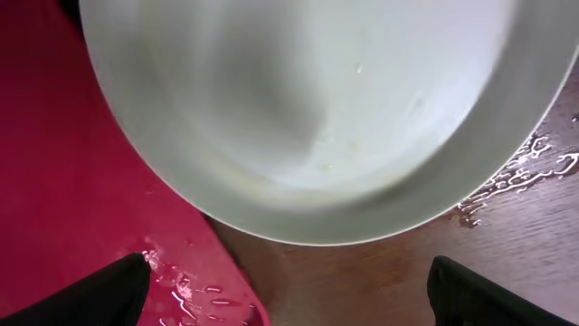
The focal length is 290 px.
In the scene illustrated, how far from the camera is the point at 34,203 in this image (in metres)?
0.21

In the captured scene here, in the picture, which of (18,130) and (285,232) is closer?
(285,232)

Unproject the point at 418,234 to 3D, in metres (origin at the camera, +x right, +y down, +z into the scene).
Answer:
(0.077, 0.043, 0.171)

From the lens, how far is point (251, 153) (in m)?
0.16

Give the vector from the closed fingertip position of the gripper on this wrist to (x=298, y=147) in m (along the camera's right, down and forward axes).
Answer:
(0.006, -0.043, 0.064)

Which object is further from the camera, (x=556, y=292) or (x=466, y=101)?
(x=556, y=292)

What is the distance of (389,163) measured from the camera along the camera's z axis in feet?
0.51

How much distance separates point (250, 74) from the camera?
14.6 cm

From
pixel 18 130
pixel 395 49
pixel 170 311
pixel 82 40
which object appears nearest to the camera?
pixel 395 49

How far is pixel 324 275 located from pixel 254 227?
2.55 inches

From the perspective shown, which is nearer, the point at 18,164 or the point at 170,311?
the point at 18,164

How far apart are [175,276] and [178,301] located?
24mm

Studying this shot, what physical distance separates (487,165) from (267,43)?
0.390 feet

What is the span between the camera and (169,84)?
14.8 centimetres

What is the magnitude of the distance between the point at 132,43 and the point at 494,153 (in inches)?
6.89

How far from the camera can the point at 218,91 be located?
15.1 centimetres

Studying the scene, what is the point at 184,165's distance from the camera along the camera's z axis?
157 mm

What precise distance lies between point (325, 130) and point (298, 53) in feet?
0.13

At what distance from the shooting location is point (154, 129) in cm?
14.8

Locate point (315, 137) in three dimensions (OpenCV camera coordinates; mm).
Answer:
(15, -13, 156)

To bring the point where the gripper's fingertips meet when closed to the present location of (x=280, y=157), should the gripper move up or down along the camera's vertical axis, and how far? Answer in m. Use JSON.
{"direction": "up", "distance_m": 0.037}

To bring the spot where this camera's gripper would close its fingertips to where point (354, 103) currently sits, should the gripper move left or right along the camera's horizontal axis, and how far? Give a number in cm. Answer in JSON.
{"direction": "right", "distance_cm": 3.4}

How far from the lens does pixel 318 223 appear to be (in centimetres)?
16.8

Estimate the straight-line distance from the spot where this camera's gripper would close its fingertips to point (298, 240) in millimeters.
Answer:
68

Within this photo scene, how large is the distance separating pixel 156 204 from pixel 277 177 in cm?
8.5

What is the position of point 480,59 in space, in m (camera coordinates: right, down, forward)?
(0.088, -0.046, 0.132)

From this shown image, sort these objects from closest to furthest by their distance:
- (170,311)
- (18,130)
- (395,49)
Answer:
(395,49) → (18,130) → (170,311)
